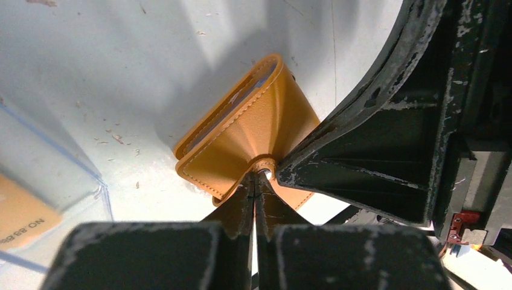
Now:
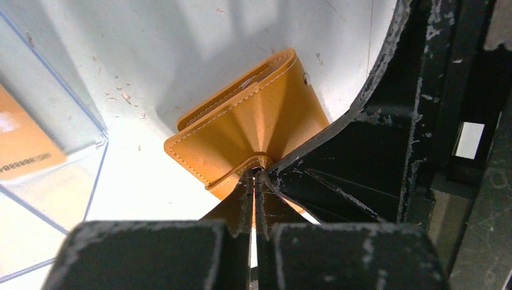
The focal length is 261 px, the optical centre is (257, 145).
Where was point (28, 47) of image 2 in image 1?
[1, 109]
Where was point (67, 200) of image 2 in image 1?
hidden
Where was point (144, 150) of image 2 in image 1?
[142, 187]
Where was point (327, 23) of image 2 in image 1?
[297, 28]
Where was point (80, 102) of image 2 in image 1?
[68, 154]
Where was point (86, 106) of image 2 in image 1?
[75, 156]
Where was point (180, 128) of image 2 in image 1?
[178, 155]
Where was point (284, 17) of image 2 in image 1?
[259, 28]
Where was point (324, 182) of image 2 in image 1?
moved
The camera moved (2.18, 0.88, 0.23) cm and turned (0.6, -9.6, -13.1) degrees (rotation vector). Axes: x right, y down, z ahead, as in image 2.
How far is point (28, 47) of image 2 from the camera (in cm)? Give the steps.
In image 1: (1, 109)
Lens distortion: small
Without the rotation = (1, 109) rotated by (-0.6, 9.6, 13.1) degrees = (87, 71)
Shift in x = 87 − 28 = 59 px
Pixels from centre = 87 − 257 = -170 px
Depth = (focal length × move right − pixels from centre × move ahead) ÷ shift = (261 × 2.18 − (-170) × 0.23) ÷ 59 = (568.98 − (-39.1)) ÷ 59 = 608.08 ÷ 59 = 10.3 cm
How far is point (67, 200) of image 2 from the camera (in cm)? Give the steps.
In image 1: hidden, so can't triangulate
Estimated depth ≈ 14.8 cm
